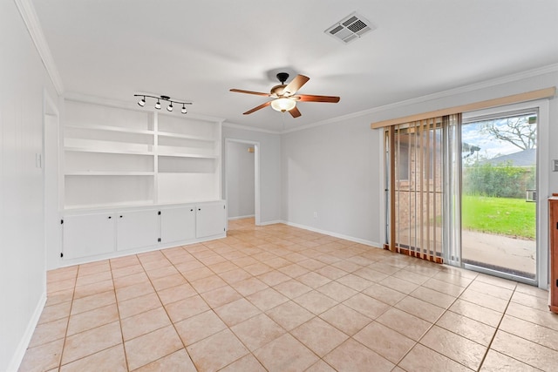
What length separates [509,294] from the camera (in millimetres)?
2609

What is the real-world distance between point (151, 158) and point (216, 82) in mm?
2230

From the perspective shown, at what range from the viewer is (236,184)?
7.21 metres

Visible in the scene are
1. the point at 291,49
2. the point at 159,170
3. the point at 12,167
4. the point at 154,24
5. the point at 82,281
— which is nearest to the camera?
the point at 12,167

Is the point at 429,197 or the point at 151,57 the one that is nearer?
the point at 151,57

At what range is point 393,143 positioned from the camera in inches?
157

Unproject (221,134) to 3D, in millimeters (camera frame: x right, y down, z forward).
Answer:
(-1233, -1094, 5184)

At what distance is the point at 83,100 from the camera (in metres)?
3.71

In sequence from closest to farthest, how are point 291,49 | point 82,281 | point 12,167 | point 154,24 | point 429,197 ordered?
point 12,167 < point 154,24 < point 291,49 < point 82,281 < point 429,197

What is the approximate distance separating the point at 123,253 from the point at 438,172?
16.1ft

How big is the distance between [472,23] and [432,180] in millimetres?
2130

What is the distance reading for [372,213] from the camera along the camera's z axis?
4.38 metres

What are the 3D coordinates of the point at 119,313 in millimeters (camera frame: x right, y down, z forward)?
(-1472, 1178, 2256)

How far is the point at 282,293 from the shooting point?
2627 mm

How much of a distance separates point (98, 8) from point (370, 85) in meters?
2.95

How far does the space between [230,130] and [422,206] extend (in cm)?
408

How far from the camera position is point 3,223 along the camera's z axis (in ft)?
4.60

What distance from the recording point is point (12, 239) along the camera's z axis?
5.13 ft

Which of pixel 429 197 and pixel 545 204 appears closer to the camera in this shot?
pixel 545 204

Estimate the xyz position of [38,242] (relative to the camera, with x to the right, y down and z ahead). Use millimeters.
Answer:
(-2215, 523, 2248)

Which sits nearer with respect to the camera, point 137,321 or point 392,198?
point 137,321

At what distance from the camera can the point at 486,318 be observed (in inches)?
85.6

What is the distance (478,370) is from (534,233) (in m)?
2.23
